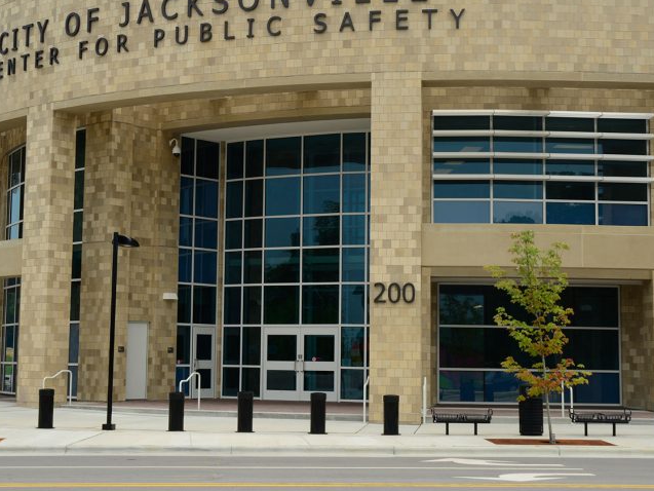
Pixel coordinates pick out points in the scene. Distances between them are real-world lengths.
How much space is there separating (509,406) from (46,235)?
585 inches

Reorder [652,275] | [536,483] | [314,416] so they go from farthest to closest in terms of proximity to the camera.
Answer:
[652,275]
[314,416]
[536,483]

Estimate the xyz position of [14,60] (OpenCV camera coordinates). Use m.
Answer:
(-10.01, -5.94, 31.77)

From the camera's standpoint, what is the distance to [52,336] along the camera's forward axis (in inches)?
1182

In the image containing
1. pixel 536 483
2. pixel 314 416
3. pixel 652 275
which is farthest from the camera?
pixel 652 275

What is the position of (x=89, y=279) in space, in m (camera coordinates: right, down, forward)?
(-7.59, 1.10, 31.98)

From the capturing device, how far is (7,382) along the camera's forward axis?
1449 inches

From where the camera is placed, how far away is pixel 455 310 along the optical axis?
31.1 meters

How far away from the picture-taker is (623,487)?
1563 centimetres

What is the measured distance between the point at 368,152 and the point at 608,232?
8892mm

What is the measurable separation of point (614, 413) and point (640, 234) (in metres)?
4.76

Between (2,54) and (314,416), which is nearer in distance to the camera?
(314,416)

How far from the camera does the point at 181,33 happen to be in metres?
28.3

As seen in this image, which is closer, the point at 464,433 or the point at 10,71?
the point at 464,433

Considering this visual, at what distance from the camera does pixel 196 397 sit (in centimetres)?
3394

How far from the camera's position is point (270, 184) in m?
34.0

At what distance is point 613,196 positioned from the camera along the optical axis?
30167 millimetres

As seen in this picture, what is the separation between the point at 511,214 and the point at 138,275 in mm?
11905

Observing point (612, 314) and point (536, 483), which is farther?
point (612, 314)

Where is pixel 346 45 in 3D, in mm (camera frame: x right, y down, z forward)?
(526, -5383, 26898)

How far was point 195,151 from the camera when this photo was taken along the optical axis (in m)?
34.2

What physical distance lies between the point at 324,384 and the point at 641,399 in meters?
9.68

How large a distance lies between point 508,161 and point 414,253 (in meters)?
5.70
